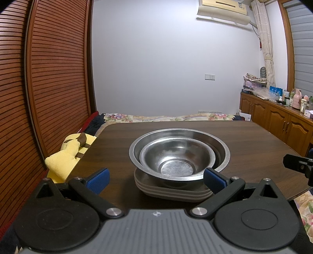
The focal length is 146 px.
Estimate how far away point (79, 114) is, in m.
1.096
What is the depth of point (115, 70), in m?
2.044
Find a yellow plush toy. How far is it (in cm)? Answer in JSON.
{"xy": [66, 154], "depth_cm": 46.7}
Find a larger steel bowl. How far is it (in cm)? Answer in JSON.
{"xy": [219, 145], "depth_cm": 26.2}
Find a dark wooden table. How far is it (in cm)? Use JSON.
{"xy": [254, 144], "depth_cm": 40.0}
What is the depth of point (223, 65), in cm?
195.5
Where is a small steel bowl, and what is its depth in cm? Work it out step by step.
Pixel: (177, 162)
Edge pixels: (139, 155), (215, 157)
Size in the image = √((215 - 139)² + (157 - 155)²) = 76 px
Real size ≈ 13.6 cm
Depth = focal length · real size / size in the image = 146 · 13.6 / 76 = 26.1 cm
